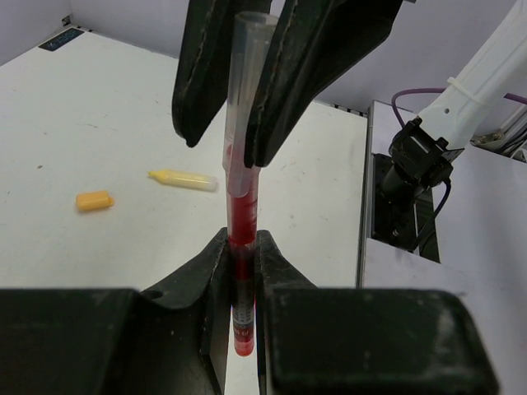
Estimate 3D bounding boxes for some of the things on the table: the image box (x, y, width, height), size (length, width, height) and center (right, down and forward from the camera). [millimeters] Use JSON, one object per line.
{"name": "yellow marker", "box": [76, 191, 38, 20], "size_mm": [43, 20, 17], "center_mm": [-227, 7, 431]}

